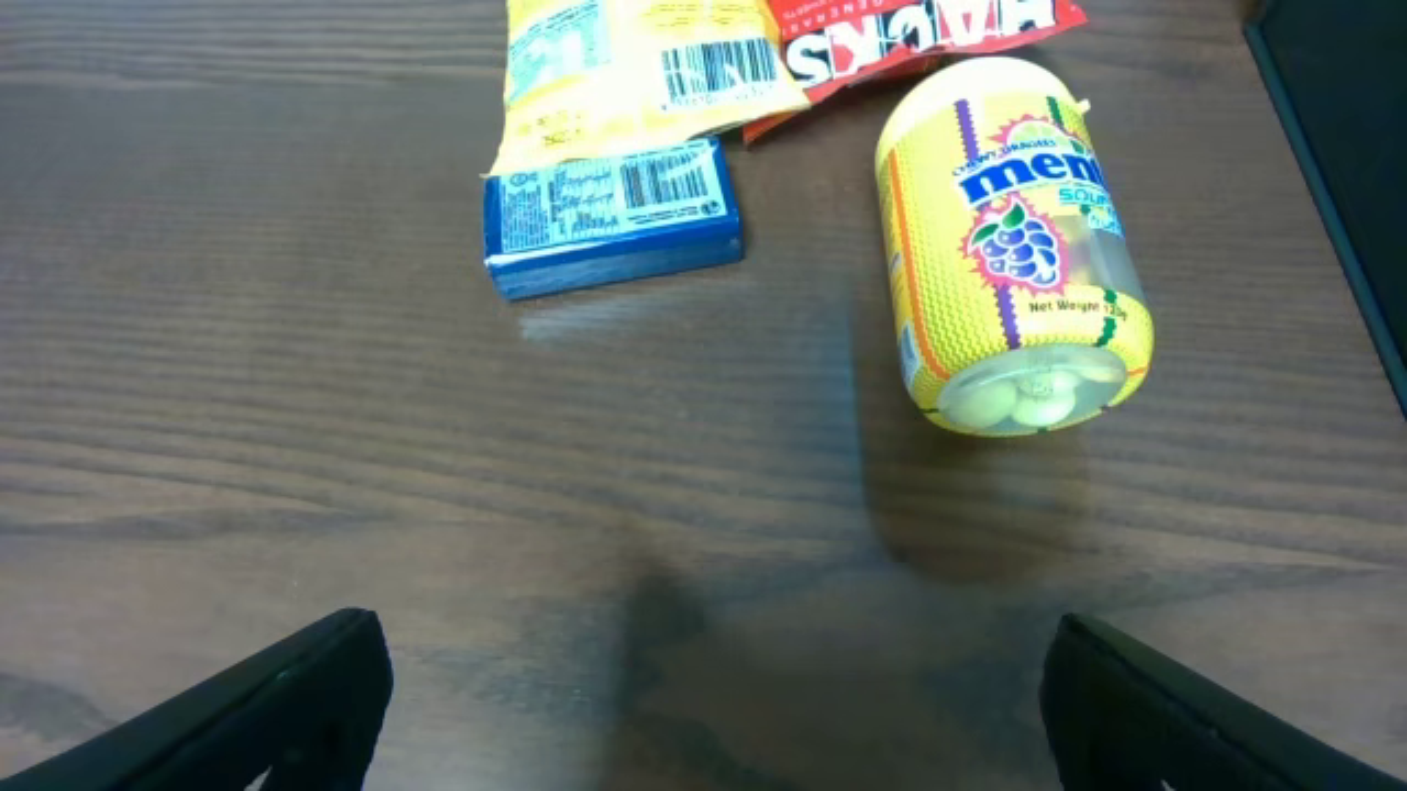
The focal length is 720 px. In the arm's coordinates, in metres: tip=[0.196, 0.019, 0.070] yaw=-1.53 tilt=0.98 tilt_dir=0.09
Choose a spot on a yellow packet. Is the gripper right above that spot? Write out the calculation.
Yellow packet: at (638, 73)
Spot straight below the gripper: (729, 716)
Gap right in the picture ≈ -0.028 m
Gap up in the picture ≈ 0.190 m
Picture right, in the arm's axes = (cos(yaw), sin(yaw)) = (cos(-1.53), sin(-1.53)) = (0.041, -0.999)
Picture up, in the arm's axes = (-sin(yaw), cos(yaw)) = (0.999, 0.041)
Move = gap right * picture right + gap up * picture up = -0.028 * (0.041, -0.999) + 0.190 * (0.999, 0.041) = (0.189, 0.036) m
New position = tip + move = (0.196, 0.019) + (0.189, 0.036) = (0.385, 0.055) m
Length of the move = sqrt(0.189^2 + 0.036^2) = 0.192 m
Lined up (within 0.02 m)? 0.192 >= 0.02, so no
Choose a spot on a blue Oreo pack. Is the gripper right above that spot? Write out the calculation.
Blue Oreo pack: at (612, 218)
Spot straight below the gripper: (729, 716)
Gap right in the picture ≈ -0.035 m
Gap up in the picture ≈ 0.135 m
Picture right, in the arm's axes = (cos(yaw), sin(yaw)) = (cos(-1.53), sin(-1.53)) = (0.041, -0.999)
Picture up, in the arm's axes = (-sin(yaw), cos(yaw)) = (0.999, 0.041)
Move = gap right * picture right + gap up * picture up = -0.035 * (0.041, -0.999) + 0.135 * (0.999, 0.041) = (0.133, 0.041) m
New position = tip + move = (0.196, 0.019) + (0.133, 0.041) = (0.329, 0.060) m
Length of the move = sqrt(0.133^2 + 0.041^2) = 0.139 m
Lined up (within 0.02 m)? 0.139 >= 0.02, so no
